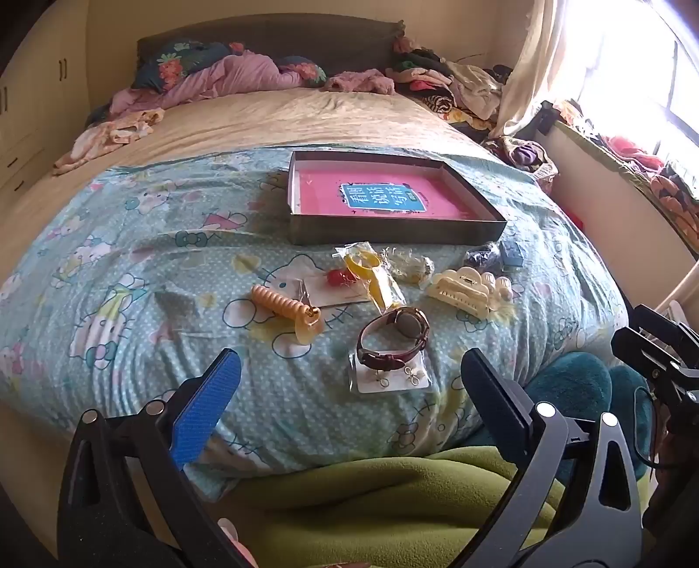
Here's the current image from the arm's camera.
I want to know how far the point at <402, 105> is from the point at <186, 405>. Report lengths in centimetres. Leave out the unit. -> 142.5
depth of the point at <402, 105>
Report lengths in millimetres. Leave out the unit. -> 1120
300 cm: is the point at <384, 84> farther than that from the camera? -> No
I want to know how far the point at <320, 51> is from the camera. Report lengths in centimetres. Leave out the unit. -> 145.6
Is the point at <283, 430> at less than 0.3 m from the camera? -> Yes
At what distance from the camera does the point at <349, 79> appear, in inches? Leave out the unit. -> 50.3
